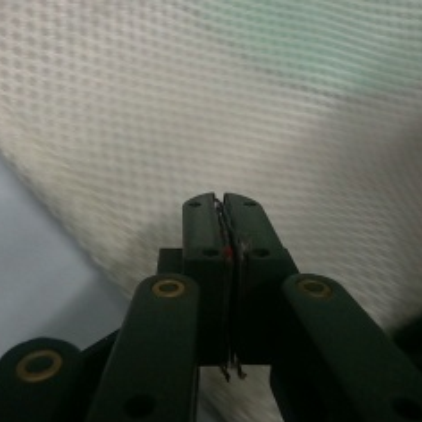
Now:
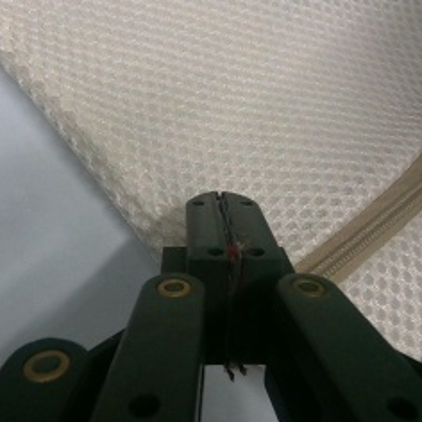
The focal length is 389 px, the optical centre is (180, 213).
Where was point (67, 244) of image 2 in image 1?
hidden
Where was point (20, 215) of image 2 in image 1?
hidden
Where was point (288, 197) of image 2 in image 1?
hidden
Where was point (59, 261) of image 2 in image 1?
hidden
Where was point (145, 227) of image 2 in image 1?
hidden
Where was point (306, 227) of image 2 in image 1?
hidden
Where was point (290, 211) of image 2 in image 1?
hidden
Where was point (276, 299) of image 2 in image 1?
on the gripper
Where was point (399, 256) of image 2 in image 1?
out of view
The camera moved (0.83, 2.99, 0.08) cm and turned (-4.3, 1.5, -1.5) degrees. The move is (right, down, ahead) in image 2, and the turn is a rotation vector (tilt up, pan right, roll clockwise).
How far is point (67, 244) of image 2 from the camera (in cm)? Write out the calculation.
Same point in image 1: hidden, so can't triangulate
Depth ≈ 11.1 cm
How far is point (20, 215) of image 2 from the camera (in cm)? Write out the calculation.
Same point in image 1: hidden, so can't triangulate
Depth ≈ 11.1 cm
